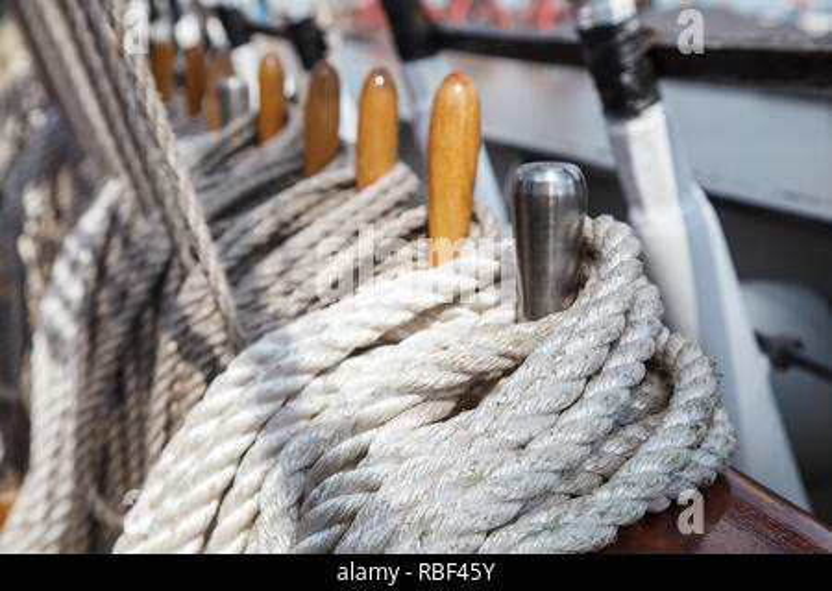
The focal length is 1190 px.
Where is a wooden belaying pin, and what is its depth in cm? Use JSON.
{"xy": [452, 165], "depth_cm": 88.5}
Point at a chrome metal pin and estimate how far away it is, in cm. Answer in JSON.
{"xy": [548, 235], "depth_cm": 75.7}
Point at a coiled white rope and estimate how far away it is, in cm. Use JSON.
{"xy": [444, 423], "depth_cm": 76.6}
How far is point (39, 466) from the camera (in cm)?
104.2
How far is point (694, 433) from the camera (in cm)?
73.5
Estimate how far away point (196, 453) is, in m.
0.81
